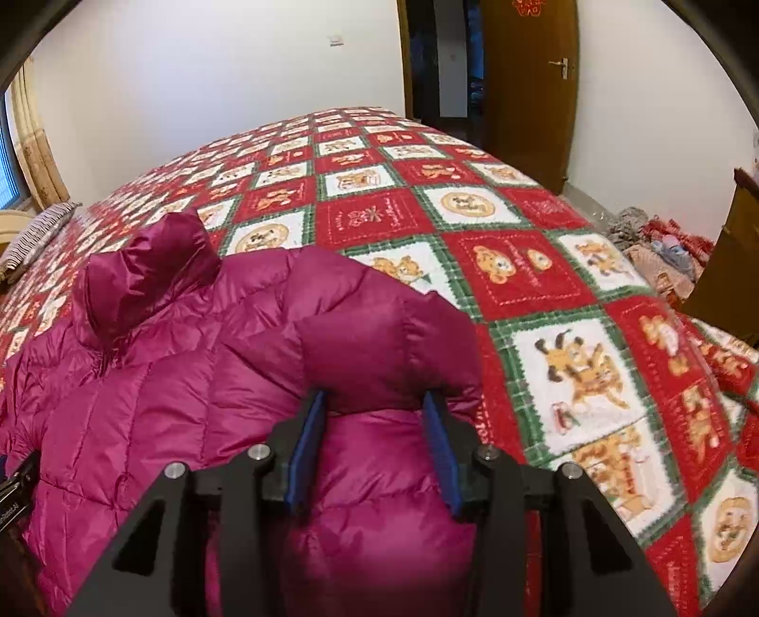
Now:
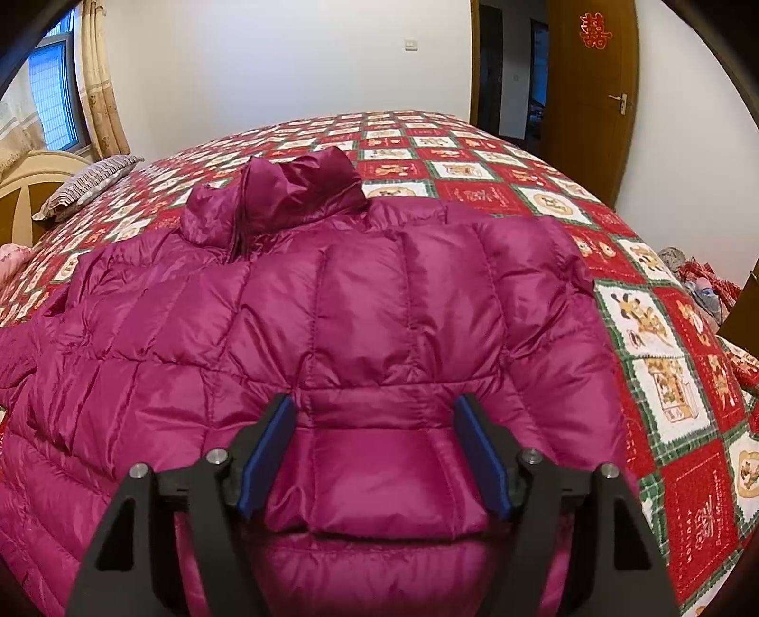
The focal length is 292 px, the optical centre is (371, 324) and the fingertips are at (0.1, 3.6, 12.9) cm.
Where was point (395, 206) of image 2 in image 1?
[239, 273]
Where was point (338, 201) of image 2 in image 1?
[184, 276]
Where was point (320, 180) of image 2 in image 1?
[159, 260]
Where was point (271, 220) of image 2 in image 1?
[119, 322]
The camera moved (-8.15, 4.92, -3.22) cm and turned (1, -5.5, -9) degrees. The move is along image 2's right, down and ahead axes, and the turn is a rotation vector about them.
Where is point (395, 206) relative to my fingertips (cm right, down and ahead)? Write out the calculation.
Match in image 1: (239, 273)
Lens distortion: too large to triangulate
Depth ≈ 21.5 cm
Right of the camera ≈ 1.9 cm
Down from the camera ≈ -9.3 cm
From the fingertips = (right, down, depth) - fingertips = (1.9, -9.3, 21.5) - (0.1, 3.6, 12.9) = (1.8, -12.9, 8.6) cm
Would closing now pinch that exact spot? no
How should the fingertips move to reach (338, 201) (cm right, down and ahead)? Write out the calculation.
Match in image 1: (184, 276)
Lens distortion: too large to triangulate
Depth ≈ 21.3 cm
Right of the camera ≈ -2.5 cm
Down from the camera ≈ -9.6 cm
From the fingertips = (right, down, depth) - fingertips = (-2.5, -9.6, 21.3) - (0.1, 3.6, 12.9) = (-2.6, -13.2, 8.4) cm
Would closing now pinch that exact spot? no
